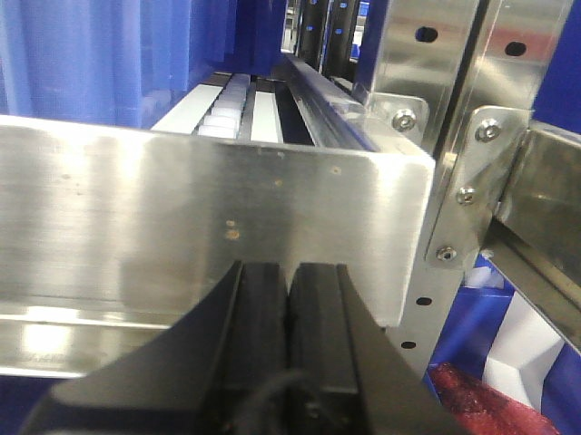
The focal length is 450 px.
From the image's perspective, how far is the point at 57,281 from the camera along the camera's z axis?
0.166 metres

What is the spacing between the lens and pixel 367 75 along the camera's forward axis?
0.919ft

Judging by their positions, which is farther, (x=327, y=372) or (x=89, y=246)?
(x=89, y=246)

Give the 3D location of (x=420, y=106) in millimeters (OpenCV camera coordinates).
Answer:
(87, -56, 278)

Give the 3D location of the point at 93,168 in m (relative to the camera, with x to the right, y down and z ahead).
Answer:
(-0.064, -0.010, 0.154)

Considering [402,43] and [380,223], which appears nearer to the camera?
[380,223]

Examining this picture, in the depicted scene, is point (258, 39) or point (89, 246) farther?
point (258, 39)

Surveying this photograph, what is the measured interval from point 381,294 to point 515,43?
185mm

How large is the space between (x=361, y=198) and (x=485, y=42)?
16.3 cm

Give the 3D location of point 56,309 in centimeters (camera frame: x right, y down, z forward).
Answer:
(-8.4, 4.2, 16.9)

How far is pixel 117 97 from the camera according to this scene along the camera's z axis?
0.597 feet

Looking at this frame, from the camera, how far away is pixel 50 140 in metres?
0.149

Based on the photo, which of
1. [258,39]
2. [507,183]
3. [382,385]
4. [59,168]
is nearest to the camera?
[382,385]

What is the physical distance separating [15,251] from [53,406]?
0.408 ft

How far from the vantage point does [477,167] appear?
0.304m

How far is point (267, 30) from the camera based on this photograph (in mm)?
608

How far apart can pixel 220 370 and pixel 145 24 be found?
154 millimetres

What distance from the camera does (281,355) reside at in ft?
0.248

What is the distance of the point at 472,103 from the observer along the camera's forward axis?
0.284 meters

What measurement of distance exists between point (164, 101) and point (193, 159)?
14.8 centimetres

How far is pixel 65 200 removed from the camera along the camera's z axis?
157 mm

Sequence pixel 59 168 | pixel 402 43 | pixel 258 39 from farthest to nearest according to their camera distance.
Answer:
pixel 258 39 > pixel 402 43 > pixel 59 168

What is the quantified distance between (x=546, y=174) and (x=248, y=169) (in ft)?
0.708
